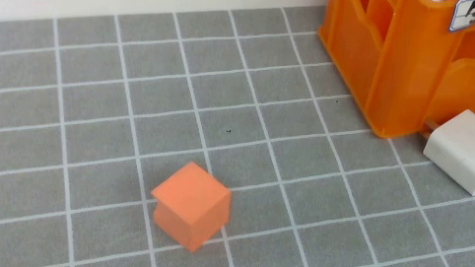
**Question:** If the camera were pointing due south, would the orange cube at x=193, y=207 be west or east of the white block at x=464, y=146?
**Answer:** east

**Question:** The white block at x=464, y=146 never gets reached by a sideways scan starting at the image centre if the scan goes which way, left or right?
**Answer:** left

**Question:** Sliding a ruler held flat across the picture from its top edge downward, which of the white block at x=464, y=146 or the orange cube at x=193, y=207 does the ruler reach first?
**Answer:** the white block

**Question:** If the items were listed from top to bottom as they appear in the image, would the orange cube at x=193, y=207 come before the white block at x=464, y=146?
**Answer:** no

